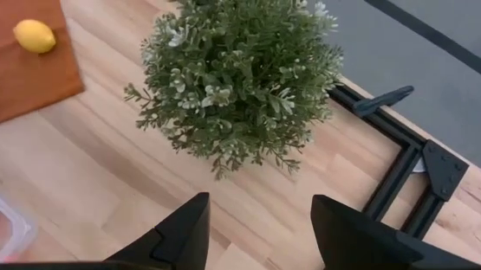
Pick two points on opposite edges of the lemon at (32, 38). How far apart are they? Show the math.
Real size ≈ 4.5 cm
Edges: (24, 49), (44, 24)
Apparent size = √((44 − 24)² + (49 − 24)²) = 32 px
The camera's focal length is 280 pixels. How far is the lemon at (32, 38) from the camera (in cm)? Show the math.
Distance from the camera = focal length × real size / apparent size = 280 × 4.5 / 32 = 39.4 cm
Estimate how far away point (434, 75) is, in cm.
134.5
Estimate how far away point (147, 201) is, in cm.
38.3
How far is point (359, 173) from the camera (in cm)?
39.2
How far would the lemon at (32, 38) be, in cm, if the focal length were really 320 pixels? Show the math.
Distance from the camera = focal length × real size / apparent size = 320 × 4.5 / 32 = 45.0 cm
